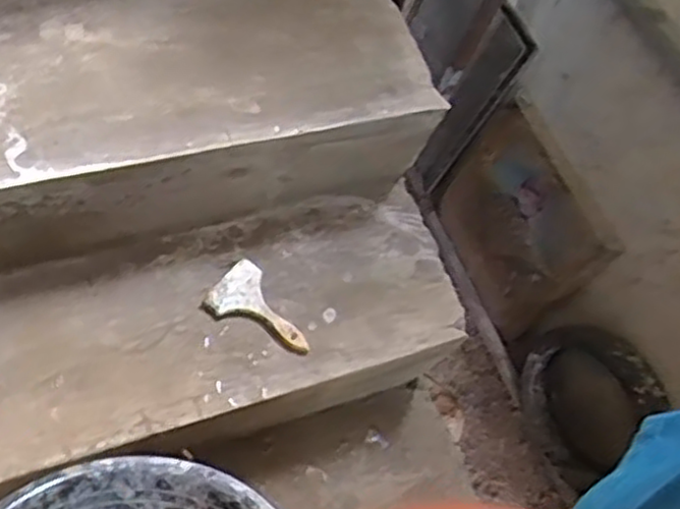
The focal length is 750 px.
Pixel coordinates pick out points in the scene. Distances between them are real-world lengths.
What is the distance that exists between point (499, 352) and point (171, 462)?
1.887 m

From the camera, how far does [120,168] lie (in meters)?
0.948

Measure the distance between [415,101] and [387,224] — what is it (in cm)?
25.2

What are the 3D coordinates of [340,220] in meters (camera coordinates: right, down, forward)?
(0.000, -0.057, 1.232)

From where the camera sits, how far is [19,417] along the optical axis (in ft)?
3.225

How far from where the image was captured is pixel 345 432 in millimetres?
1325

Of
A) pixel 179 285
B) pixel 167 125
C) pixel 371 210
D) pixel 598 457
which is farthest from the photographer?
pixel 598 457

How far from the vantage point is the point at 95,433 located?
1.019 metres

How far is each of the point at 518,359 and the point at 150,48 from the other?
1722 mm

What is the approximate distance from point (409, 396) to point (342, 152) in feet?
1.628

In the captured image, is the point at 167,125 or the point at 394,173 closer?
the point at 167,125

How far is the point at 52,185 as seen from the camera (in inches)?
36.78

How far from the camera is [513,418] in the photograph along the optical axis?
2.396m

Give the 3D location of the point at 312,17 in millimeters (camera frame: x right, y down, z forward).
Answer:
(-42, -356, 1106)

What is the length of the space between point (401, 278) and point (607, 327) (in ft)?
3.938

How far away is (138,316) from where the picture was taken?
1089 mm

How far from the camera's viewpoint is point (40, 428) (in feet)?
3.256

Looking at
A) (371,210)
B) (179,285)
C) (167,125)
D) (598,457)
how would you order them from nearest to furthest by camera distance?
(167,125), (179,285), (371,210), (598,457)

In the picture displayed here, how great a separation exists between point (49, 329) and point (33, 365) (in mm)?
55

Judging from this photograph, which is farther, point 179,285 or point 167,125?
point 179,285

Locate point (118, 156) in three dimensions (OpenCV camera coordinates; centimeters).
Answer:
(-28.7, -12.7, 94.5)

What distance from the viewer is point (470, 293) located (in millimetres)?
2495

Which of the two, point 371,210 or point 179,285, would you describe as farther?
point 371,210
